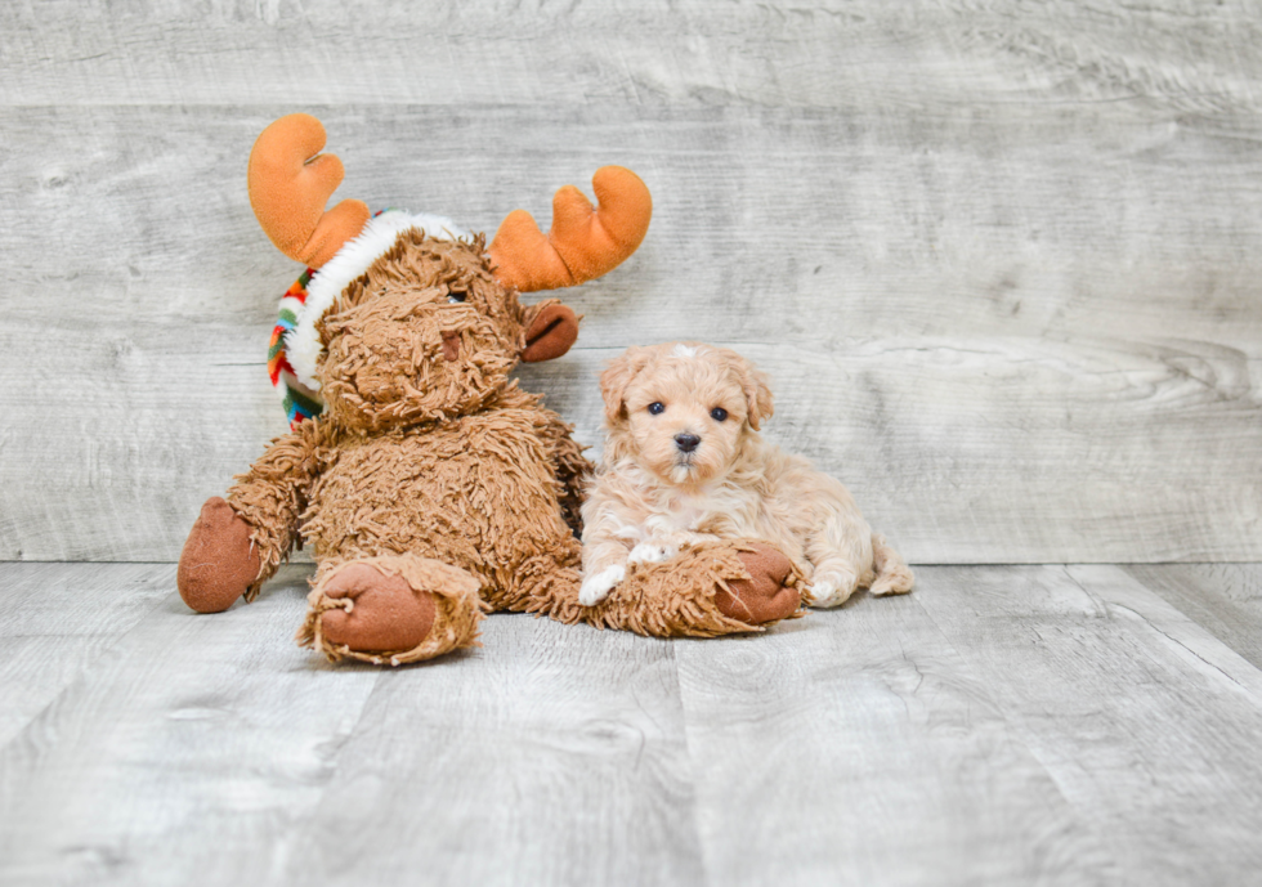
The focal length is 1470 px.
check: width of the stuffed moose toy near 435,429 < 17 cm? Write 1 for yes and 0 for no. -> 0
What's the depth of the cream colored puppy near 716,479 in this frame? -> The cream colored puppy near 716,479 sits about 101.6 cm away.
